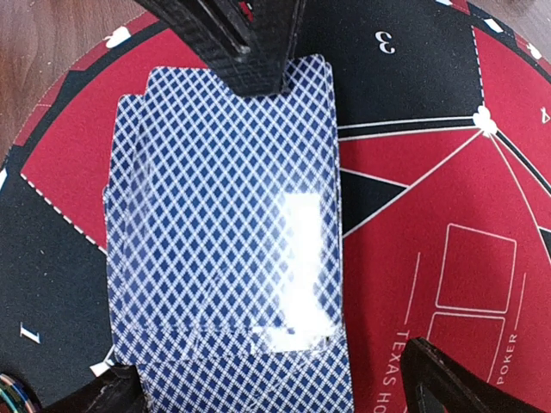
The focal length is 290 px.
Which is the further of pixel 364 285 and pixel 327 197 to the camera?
pixel 364 285

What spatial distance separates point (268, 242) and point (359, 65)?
91mm

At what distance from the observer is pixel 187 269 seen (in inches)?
2.94

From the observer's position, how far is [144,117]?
3.21 inches

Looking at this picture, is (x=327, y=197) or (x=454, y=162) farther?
(x=454, y=162)

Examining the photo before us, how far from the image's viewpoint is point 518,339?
0.101 meters

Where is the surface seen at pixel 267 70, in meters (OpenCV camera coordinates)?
(-0.004, -0.040, 0.082)

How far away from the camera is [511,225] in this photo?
0.110 metres

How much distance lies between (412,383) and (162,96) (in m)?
0.132

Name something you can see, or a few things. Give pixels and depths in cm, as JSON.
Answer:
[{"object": "red-and-black mat", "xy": [430, 155], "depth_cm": 11.2}]

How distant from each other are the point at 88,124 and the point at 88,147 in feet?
0.037

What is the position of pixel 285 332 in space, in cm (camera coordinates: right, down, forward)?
(0.2, 3.5, 7.4)

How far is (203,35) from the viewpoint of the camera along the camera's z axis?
0.073 meters

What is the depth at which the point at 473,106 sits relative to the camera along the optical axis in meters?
0.119

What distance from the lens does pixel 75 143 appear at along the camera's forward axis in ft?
0.343

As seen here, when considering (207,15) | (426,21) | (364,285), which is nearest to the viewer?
(207,15)

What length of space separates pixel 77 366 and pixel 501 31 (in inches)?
11.82

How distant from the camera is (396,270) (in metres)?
0.104
